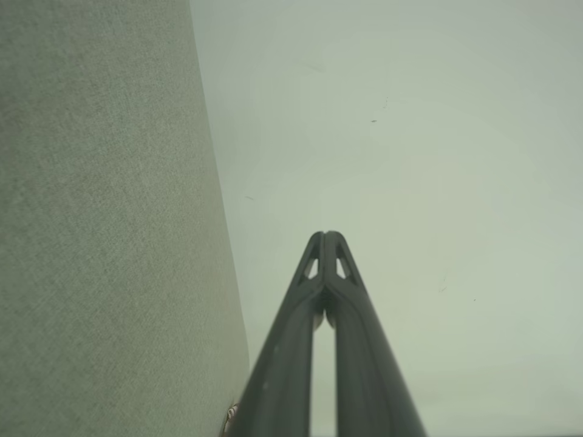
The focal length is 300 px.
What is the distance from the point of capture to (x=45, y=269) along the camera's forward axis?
13.4 cm

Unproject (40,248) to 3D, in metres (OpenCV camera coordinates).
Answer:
(-0.105, 0.013, 0.131)

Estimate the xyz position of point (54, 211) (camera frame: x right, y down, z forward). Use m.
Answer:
(-0.102, -0.003, 0.135)

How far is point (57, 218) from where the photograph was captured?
13.6cm

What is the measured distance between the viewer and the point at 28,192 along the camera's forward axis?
0.124 m

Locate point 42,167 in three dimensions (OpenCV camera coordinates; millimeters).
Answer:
(-103, -21, 129)

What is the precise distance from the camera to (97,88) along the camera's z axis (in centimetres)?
15.4

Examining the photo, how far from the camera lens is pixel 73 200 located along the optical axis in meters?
0.143

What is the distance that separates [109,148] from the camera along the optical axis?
164 mm

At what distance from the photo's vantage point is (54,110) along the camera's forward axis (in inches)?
5.25

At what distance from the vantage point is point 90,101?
0.492ft

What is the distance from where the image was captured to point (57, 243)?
138 mm
